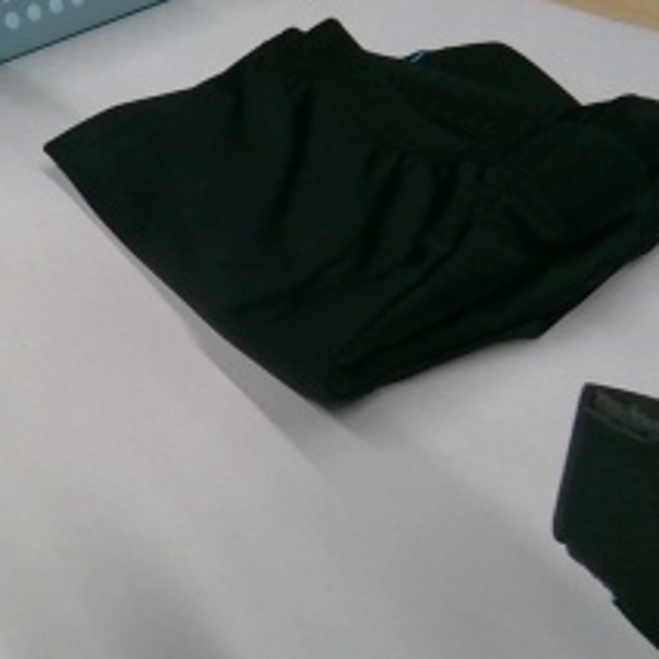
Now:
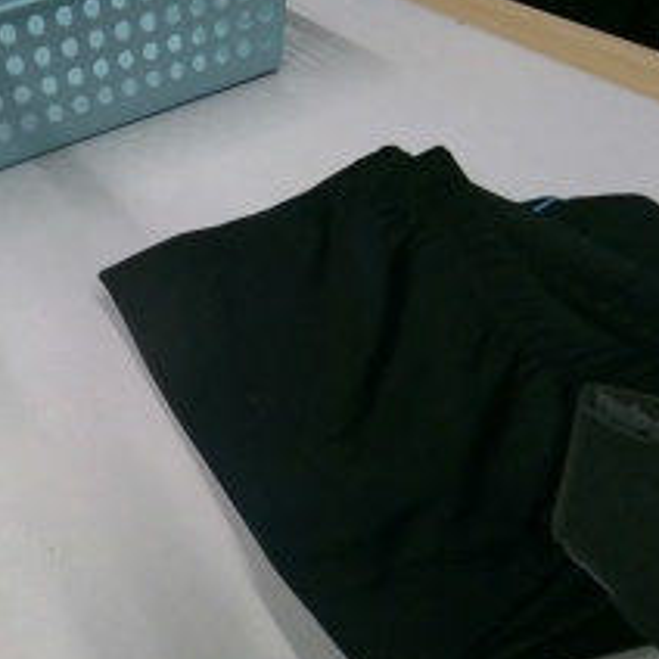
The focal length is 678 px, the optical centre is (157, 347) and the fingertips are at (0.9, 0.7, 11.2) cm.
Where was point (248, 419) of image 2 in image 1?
[184, 230]
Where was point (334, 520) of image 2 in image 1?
[258, 282]
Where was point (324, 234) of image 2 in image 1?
[238, 96]
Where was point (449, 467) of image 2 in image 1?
[349, 237]
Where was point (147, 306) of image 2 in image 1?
[89, 164]
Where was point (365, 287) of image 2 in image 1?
[275, 130]
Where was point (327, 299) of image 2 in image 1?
[244, 142]
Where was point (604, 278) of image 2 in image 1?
[467, 101]
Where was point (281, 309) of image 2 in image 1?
[205, 152]
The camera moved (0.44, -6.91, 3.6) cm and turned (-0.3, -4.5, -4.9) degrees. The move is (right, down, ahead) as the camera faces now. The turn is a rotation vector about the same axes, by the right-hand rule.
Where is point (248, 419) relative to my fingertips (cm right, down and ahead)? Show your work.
Match in image 1: (184, 230)
Lens distortion: small
With the camera's turn undone = (184, 230) rotated by (0.3, 4.5, 4.9) degrees = (248, 231)
Shift in y = 231 - 419 = -188 px
Pixels from centre = 231 - 347 = -116 px
Depth = (focal length · move down - pixels from centre · move ahead) / shift = (678 · (-6.91) - (-116) · 3.6) / (-188) = (-4684.98 - (-417.6)) / (-188) = -4267.38 / (-188) = 22.7 cm
Right of the camera = (x - centre x) · depth / focal length = (248 - 157) · 22.7 / 678 = 3.0 cm
Down from the camera = (y - centre y) · depth / focal length = (419 - 347) · 22.7 / 678 = 2.4 cm
From the fingertips = (right, down, depth) - fingertips = (3.0, 2.4, 22.7) - (0.9, 0.7, 11.2) = (2.1, 1.7, 11.5) cm
Between the fingers? no
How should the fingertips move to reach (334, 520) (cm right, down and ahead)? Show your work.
Match in image 1: (258, 282)
Lens distortion: small
With the camera's turn undone = (258, 282) rotated by (0.3, 4.5, 4.9) degrees = (319, 289)
Shift in y = 289 - 520 = -231 px
Pixels from centre = 289 - 347 = -58 px
Depth = (focal length · move down - pixels from centre · move ahead) / shift = (678 · (-6.91) - (-58) · 3.6) / (-231) = (-4684.98 - (-208.8)) / (-231) = -4476.18 / (-231) = 19.4 cm
Right of the camera = (x - centre x) · depth / focal length = (334 - 157) · 19.4 / 678 = 5.1 cm
Down from the camera = (y - centre y) · depth / focal length = (520 - 347) · 19.4 / 678 = 5.0 cm
From the fingertips = (right, down, depth) - fingertips = (5.1, 5.0, 19.4) - (0.9, 0.7, 11.2) = (4.2, 4.3, 8.2) cm
Between the fingers? no
